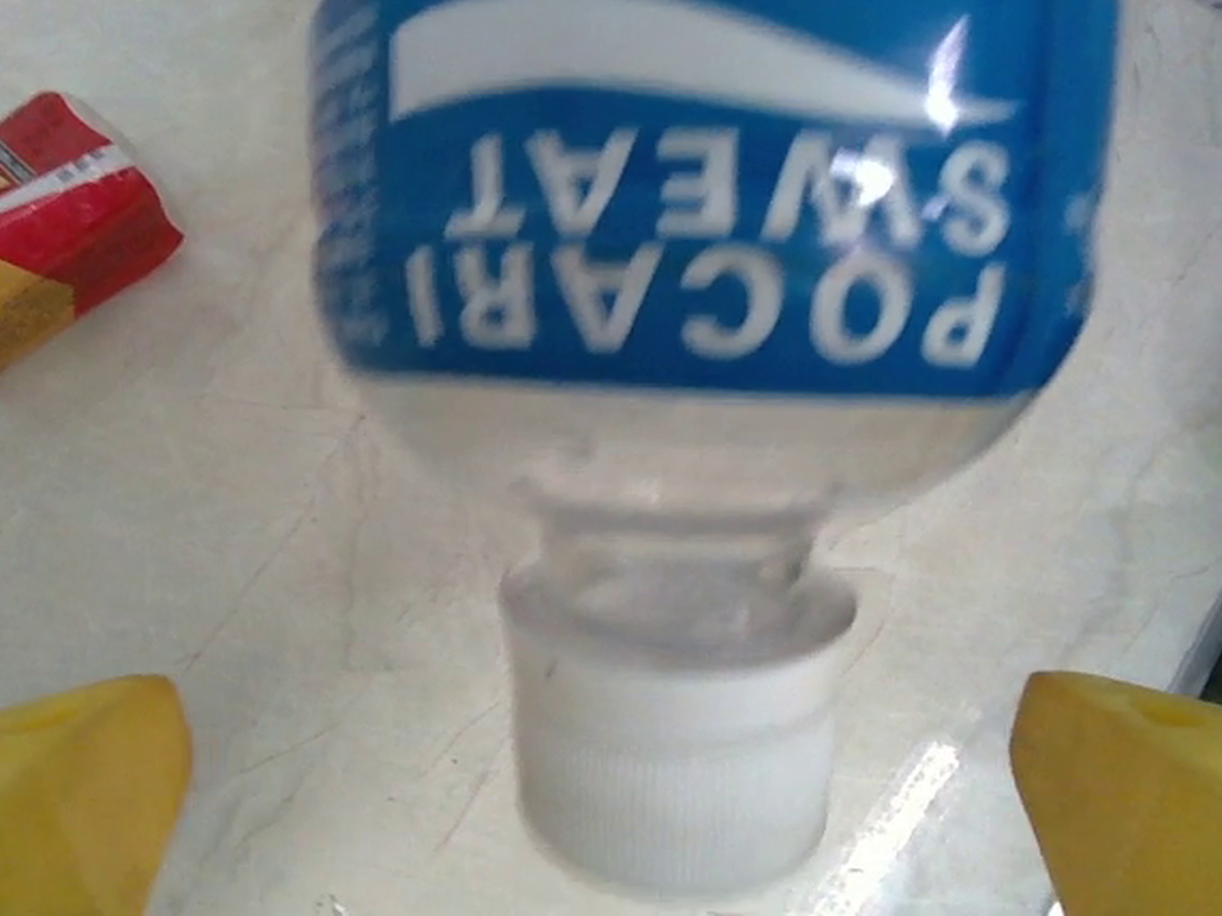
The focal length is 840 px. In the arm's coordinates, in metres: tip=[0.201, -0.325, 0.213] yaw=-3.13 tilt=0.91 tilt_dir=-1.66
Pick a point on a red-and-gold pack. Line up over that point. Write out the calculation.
Red-and-gold pack: at (39, 221)
Going straight down, the gripper lands at: (517, 782)
Offset right in the picture ≈ -0.159 m
Offset up in the picture ≈ 0.161 m
Picture right, in the arm's axes = (cos(yaw), sin(yaw)) = (cos(-3.13), sin(-3.13)) = (-1.000, -0.012)
Picture up, in the arm's axes = (-sin(yaw), cos(yaw)) = (0.012, -1.000)
Move = offset right × picture right + offset up × picture up = -0.159 × (-1.000, -0.012) + 0.161 × (0.012, -1.000) = (0.161, -0.159) m
Goal = tip + move = (0.201, -0.325) + (0.161, -0.159) = (0.362, -0.484) m
Distance to move = √(0.161² + (-0.159)²) = 0.226 m
Lined up to begin with (within 0.02 m)? 0.226 ≥ 0.02, so no
